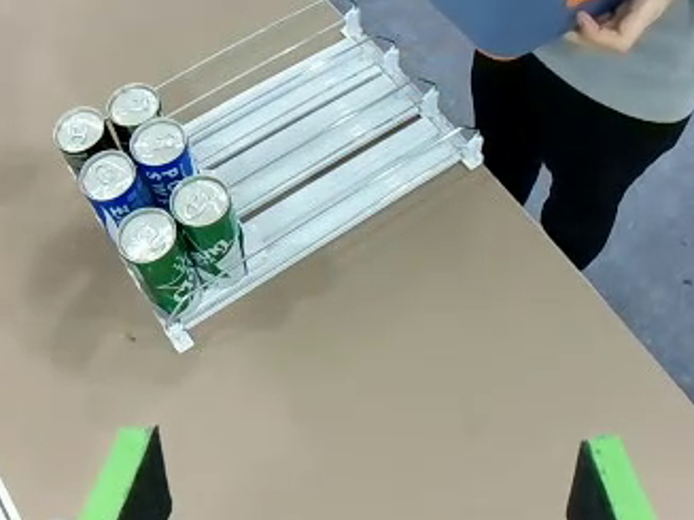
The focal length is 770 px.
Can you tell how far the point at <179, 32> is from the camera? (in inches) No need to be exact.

Roughly 36 inches.

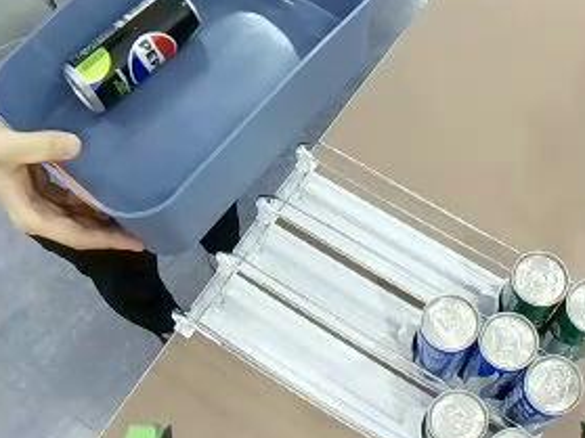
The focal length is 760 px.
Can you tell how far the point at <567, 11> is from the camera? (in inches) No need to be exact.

Roughly 36 inches.

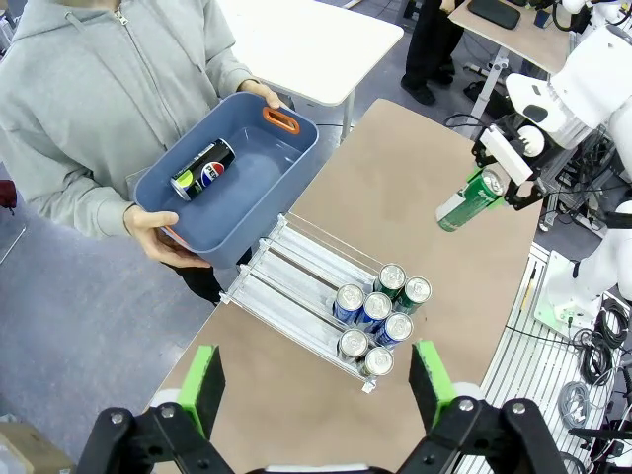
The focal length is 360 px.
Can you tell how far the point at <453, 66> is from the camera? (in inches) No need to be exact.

Roughly 94 inches.

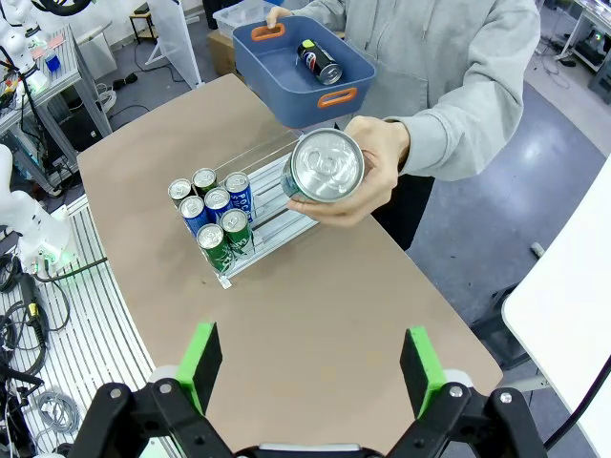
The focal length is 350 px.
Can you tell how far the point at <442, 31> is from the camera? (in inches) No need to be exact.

Roughly 21 inches.

